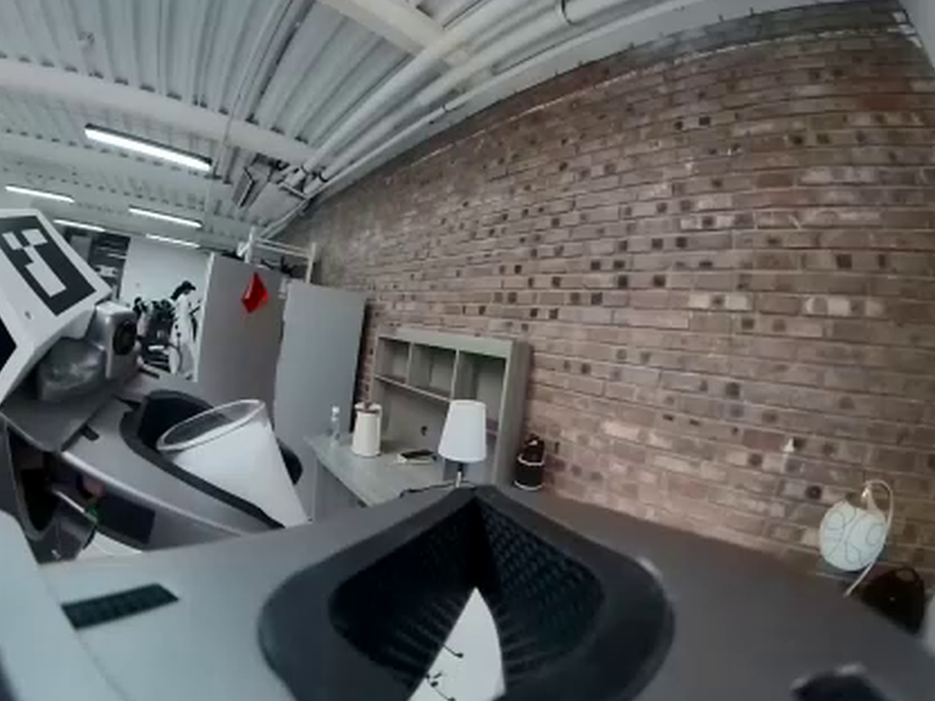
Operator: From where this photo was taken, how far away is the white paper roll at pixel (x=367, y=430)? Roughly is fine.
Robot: It's roughly 1.40 metres from the lens.
